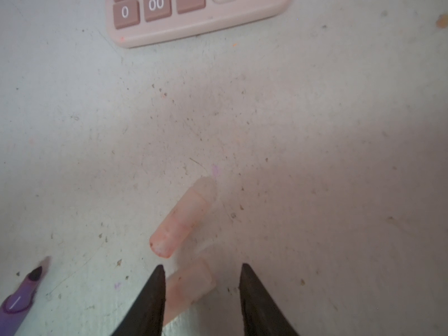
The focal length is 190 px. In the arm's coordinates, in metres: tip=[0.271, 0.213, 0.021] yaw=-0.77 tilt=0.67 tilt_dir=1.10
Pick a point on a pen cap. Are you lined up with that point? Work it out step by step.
Pen cap: pixel (191, 283)
Spot straight below the gripper: (201, 267)
Gap right in the image ≈ -0.006 m
Gap up in the image ≈ -0.008 m
Image right, in the arm's axes = (cos(yaw), sin(yaw)) = (cos(-0.77), sin(-0.77)) = (0.718, -0.696)
Image up, in the arm's axes = (-sin(yaw), cos(yaw)) = (0.696, 0.718)
Move = gap right × image right + gap up × image up = -0.006 × (0.718, -0.696) + (-0.008) × (0.696, 0.718) = (-0.010, -0.002) m
Target = tip + move = (0.271, 0.213) + (-0.010, -0.002) = (0.261, 0.211) m
Length of the move = √((-0.010)² + (-0.002)²) = 0.010 m
Lined up (within 0.02 m)? 0.010 < 0.02, so yes
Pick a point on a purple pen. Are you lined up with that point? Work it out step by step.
Purple pen: pixel (15, 304)
Spot straight below the gripper: (201, 267)
Gap right in the image ≈ -0.114 m
Gap up in the image ≈ -0.024 m
Image right, in the arm's axes = (cos(yaw), sin(yaw)) = (cos(-0.77), sin(-0.77)) = (0.718, -0.696)
Image up, in the arm's axes = (-sin(yaw), cos(yaw)) = (0.696, 0.718)
Move = gap right × image right + gap up × image up = -0.114 × (0.718, -0.696) + (-0.024) × (0.696, 0.718) = (-0.099, 0.062) m
Target = tip + move = (0.271, 0.213) + (-0.099, 0.062) = (0.172, 0.275) m
Length of the move = √((-0.099)² + 0.062²) = 0.117 m
Lined up (within 0.02 m)? 0.117 ≥ 0.02, so no
